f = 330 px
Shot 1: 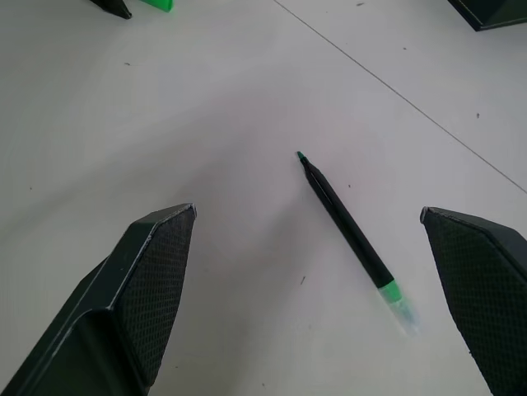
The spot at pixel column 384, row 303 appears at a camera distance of 17 centimeters.
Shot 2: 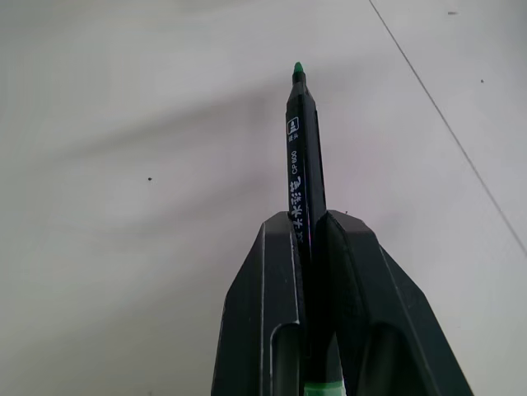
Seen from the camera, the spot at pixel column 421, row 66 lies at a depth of 24 centimeters.
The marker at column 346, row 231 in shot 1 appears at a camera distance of 18 centimeters.
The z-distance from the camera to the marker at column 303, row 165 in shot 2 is 10 centimeters.
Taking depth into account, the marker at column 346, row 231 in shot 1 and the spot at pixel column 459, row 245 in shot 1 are 10 centimeters apart.
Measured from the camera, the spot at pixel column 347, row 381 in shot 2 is 7 centimeters away.
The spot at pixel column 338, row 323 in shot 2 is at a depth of 7 centimeters.
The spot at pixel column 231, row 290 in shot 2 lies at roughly 6 centimeters from the camera.
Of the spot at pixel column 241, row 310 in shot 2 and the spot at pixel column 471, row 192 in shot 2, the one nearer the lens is the spot at pixel column 241, row 310 in shot 2.
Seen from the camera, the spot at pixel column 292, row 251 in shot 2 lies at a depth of 7 centimeters.
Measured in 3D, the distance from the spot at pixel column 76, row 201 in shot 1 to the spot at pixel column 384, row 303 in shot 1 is 16 centimeters.
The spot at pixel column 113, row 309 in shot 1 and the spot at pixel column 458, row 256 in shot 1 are 8 centimeters apart.
